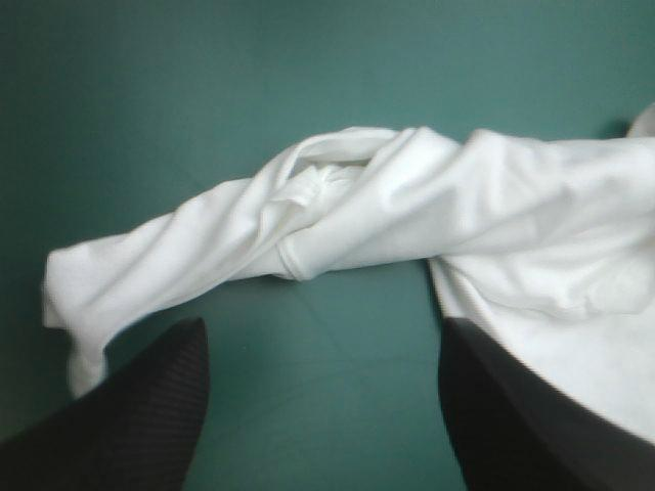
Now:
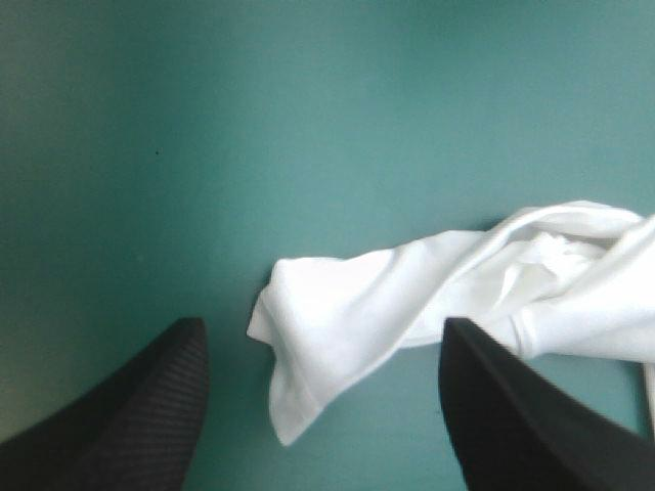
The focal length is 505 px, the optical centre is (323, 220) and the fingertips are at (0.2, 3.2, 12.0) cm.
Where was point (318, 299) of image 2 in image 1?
[91, 278]
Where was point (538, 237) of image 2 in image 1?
[303, 172]
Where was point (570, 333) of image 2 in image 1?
[329, 251]
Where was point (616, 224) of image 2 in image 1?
[371, 144]
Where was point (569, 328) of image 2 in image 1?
[327, 247]
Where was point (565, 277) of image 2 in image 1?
[326, 202]
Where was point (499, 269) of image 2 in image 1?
[260, 209]
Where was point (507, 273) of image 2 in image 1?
[264, 212]
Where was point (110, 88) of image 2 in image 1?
out of view
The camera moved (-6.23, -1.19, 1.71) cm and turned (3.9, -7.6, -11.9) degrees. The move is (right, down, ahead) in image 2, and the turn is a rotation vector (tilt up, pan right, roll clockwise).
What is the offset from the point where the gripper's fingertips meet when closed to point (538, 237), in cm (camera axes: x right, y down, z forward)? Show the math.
In image 1: (303, 172)
Lens distortion: small
With the camera's turn undone = (303, 172) rotated by (-3.9, 7.6, 11.9) degrees = (376, 210)
Disparity in x = 376 − 538 = -162 px
Pixels from centre = 376 − 323 = 53 px
Depth = (focal length × move right − pixels from centre × move ahead) ÷ disparity = (505 × (-6.23) − 53 × 1.71) ÷ (-162) = (-3146.15 − 90.63) ÷ (-162) = -3236.78 ÷ (-162) = 20.0 cm
Right of the camera = (x − centre x) × depth ÷ focal length = (538 − 323) × 20.0 ÷ 505 = 8.5 cm
Down from the camera = (y − centre y) × depth ÷ focal length = (237 − 220) × 20.0 ÷ 505 = 0.7 cm
From the fingertips = (right, down, depth) − fingertips = (8.5, 0.7, 20.0) − (0.2, 3.2, 12.0) = (8.3, -2.5, 8.0) cm
Is that point where the fingertips would close? no
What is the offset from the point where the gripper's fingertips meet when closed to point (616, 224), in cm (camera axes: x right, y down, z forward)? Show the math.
In image 1: (371, 144)
Lens distortion: small
With the camera's turn undone = (371, 144) rotated by (-3.9, 7.6, 11.9) degrees = (450, 196)
Disparity in x = 450 − 616 = -166 px
Pixels from centre = 450 − 323 = 127 px
Depth = (focal length × move right − pixels from centre × move ahead) ÷ disparity = (505 × (-6.23) − 127 × 1.71) ÷ (-166) = (-3146.15 − 217.17) ÷ (-166) = -3363.32 ÷ (-166) = 20.3 cm
Right of the camera ≈ 11.6 cm
Down from the camera ≈ 0.2 cm
From the fingertips = (right, down, depth) − fingertips = (11.6, 0.2, 20.3) − (0.2, 3.2, 12.0) = (11.4, -3.0, 8.3) cm
Is that point where the fingertips would close? no
